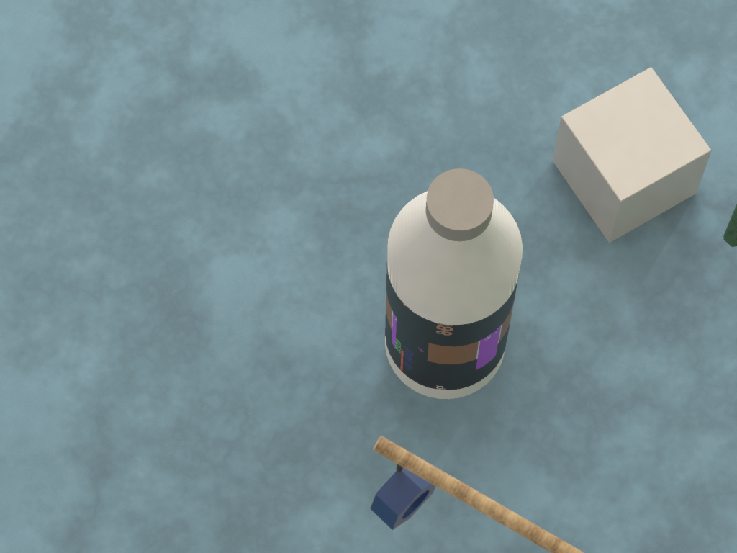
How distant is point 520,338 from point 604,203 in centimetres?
8.4

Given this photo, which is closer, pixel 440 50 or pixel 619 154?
pixel 619 154

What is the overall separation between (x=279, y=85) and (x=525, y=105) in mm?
136

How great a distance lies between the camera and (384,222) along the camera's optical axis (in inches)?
45.40

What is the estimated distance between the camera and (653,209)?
3.745ft

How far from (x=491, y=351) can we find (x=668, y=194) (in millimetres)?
141

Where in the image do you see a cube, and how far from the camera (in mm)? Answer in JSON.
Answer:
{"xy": [630, 154], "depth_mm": 1106}

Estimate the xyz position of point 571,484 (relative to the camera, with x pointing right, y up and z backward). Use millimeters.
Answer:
(105, -107, -1100)

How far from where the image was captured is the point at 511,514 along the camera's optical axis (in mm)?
661

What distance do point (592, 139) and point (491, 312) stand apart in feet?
0.476

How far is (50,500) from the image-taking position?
1.096 metres

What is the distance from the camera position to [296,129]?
3.849ft

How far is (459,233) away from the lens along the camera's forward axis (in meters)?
0.950

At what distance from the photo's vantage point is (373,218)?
1154mm

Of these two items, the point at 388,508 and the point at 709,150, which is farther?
the point at 709,150

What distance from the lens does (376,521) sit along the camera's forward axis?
109.3 centimetres

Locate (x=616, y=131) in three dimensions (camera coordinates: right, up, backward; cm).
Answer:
(12.9, 7.5, -111.1)

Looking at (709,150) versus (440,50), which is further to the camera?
(440,50)
